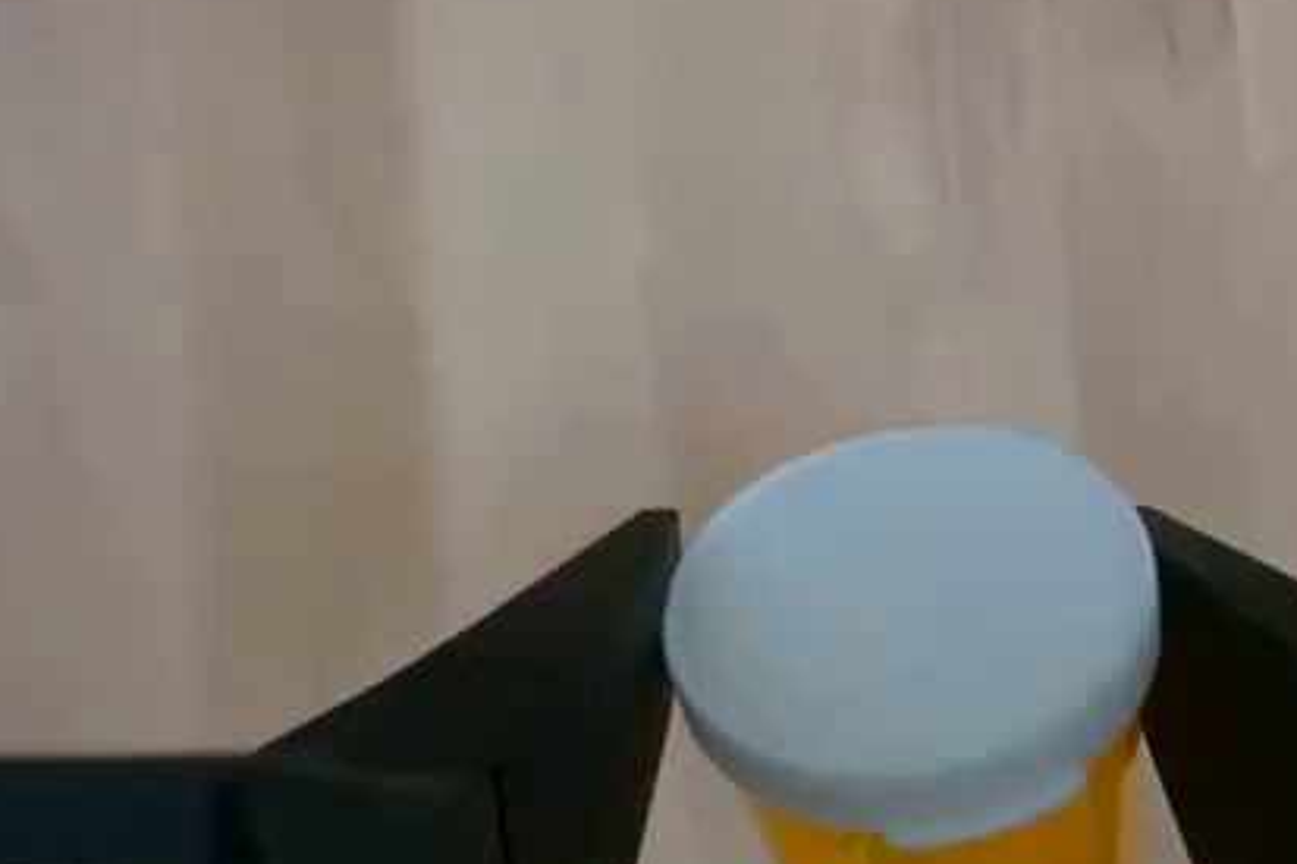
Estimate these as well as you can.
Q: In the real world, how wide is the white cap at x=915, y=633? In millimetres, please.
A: 41 millimetres
